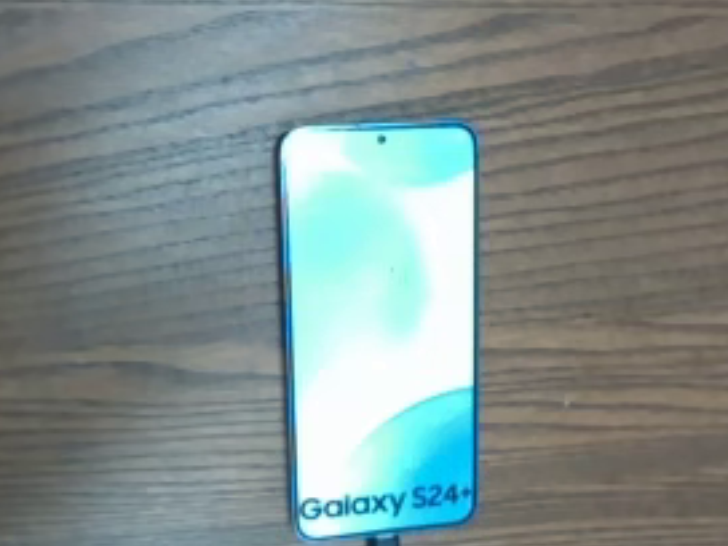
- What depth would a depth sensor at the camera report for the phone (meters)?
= 0.319
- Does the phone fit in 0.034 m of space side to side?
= No
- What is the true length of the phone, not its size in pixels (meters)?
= 0.156
